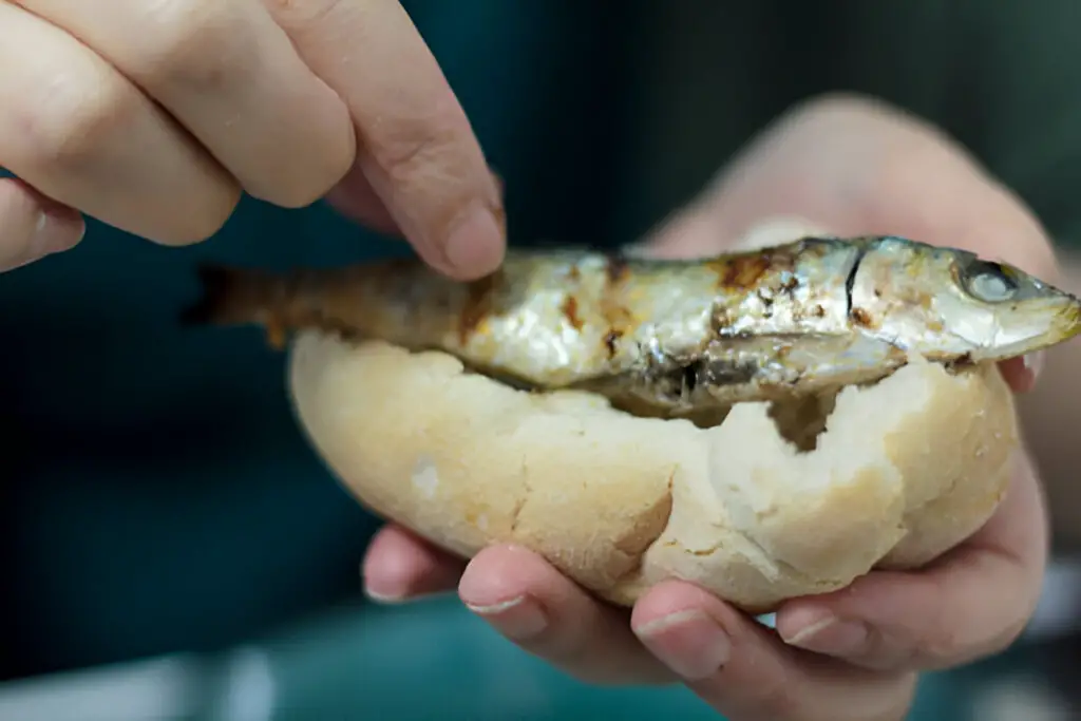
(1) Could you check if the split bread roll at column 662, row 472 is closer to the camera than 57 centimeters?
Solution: yes
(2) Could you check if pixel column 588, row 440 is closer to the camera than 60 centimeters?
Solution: yes
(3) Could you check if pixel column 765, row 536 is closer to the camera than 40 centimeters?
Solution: yes
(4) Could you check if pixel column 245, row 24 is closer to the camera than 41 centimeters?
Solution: yes
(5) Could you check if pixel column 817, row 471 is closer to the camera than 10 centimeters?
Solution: no
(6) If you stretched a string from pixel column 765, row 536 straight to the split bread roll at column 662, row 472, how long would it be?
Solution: 0.023 meters
